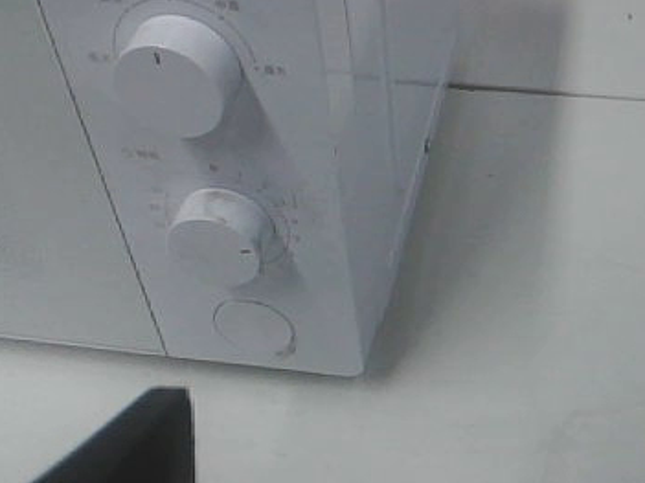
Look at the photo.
**Question:** In top-left-origin pixel coordinates, would checking whether the y of the timer knob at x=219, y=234 is below the y of the round button at x=179, y=74 numerically return true?
**Answer:** No.

**Question:** With x growing to the right, is centre_x minus the timer knob's x less than zero?
**Answer:** No.

**Question:** Turning the photo 90 degrees so its left edge becomes the bottom, would the timer knob be above or below the gripper?
**Answer:** Below.

